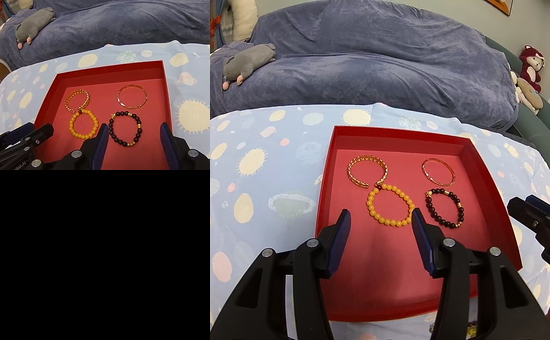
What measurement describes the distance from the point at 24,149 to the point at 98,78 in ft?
0.737

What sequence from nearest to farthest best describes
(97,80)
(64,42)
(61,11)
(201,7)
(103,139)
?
(103,139), (97,80), (201,7), (64,42), (61,11)

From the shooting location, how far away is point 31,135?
14.4cm

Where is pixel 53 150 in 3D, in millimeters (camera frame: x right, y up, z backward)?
(-108, -124, -244)

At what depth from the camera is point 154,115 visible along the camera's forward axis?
0.224m

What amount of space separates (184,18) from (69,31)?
2.326 ft

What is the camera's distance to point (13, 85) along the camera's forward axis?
0.508 metres

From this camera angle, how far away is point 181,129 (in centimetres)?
18.8

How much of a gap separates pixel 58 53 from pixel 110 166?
88.7 cm

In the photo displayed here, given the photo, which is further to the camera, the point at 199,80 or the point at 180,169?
the point at 199,80

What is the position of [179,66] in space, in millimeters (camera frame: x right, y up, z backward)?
(160, 41, -271)

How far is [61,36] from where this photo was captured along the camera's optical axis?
0.886 metres

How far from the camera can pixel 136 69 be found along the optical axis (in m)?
0.269

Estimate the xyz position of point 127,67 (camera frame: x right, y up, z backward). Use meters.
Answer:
(0.044, 0.035, -0.272)

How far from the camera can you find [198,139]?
0.166m

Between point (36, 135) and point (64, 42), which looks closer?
point (36, 135)

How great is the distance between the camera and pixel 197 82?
234 mm

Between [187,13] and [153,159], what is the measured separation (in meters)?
0.774

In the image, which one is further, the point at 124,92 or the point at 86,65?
the point at 86,65

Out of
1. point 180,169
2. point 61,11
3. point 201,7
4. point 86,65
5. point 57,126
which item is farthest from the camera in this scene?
point 61,11

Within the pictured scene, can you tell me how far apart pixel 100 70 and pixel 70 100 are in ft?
0.333

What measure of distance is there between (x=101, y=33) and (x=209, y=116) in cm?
73.8

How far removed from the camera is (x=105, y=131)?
0.363 ft
